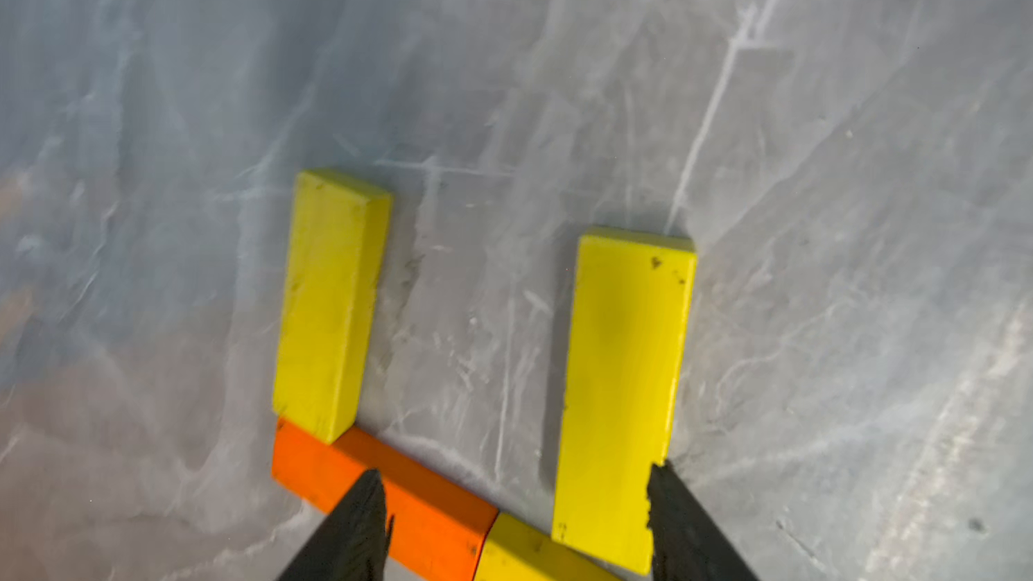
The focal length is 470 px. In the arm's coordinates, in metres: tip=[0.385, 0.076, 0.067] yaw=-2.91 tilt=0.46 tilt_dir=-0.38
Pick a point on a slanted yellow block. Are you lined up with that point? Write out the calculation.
Slanted yellow block: pixel (623, 392)
Spot straight below the gripper: (575, 393)
Error right in the image ≈ 0.013 m
Error up in the image ≈ 0.003 m
Image right, in the arm's axes = (cos(yaw), sin(yaw)) = (cos(-2.91), sin(-2.91)) = (-0.973, -0.230)
Image up, in the arm's axes = (-sin(yaw), cos(yaw)) = (0.230, -0.973)
Move = error right × image right + error up × image up = 0.013 × (-0.973, -0.230) + 0.003 × (0.230, -0.973) = (-0.012, -0.006) m
New position = tip + move = (0.385, 0.076) + (-0.012, -0.006) = (0.373, 0.070) m
Length of the move = √((-0.012)² + (-0.006)²) = 0.013 m
Lined up (within 0.02 m)? 0.013 < 0.02, so yes
